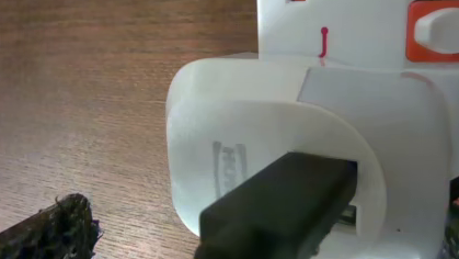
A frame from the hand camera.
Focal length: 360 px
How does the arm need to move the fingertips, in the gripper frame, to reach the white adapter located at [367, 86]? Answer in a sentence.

In gripper coordinates, the offset from the fingertips to the white adapter located at [367, 86] is 2.1 centimeters right, 4.1 centimeters up and 0.6 centimeters back.

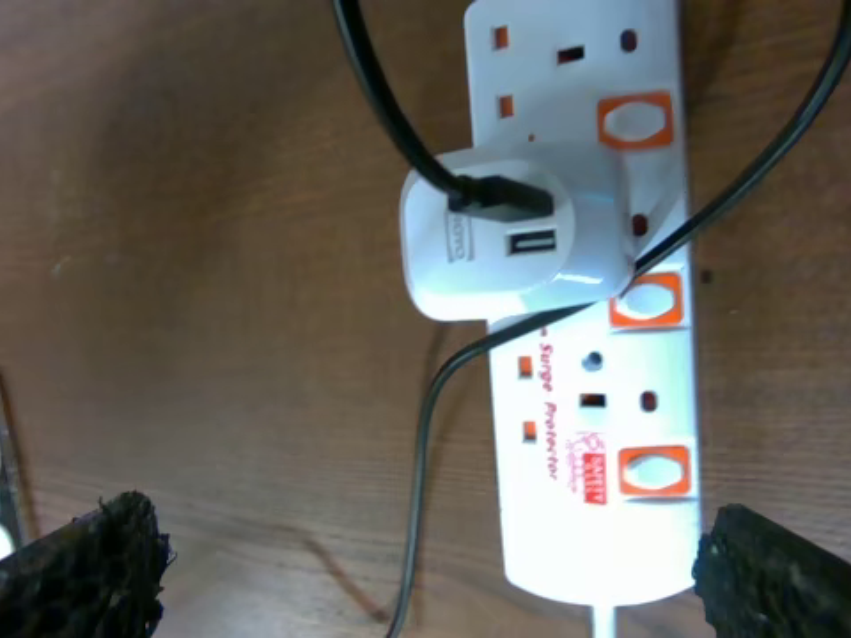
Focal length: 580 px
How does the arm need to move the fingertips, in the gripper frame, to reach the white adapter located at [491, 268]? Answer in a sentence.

In gripper coordinates, the offset from the fingertips to the white adapter located at [491, 268] is 1.5 centimeters right, 1.6 centimeters up and 8.1 centimeters forward.

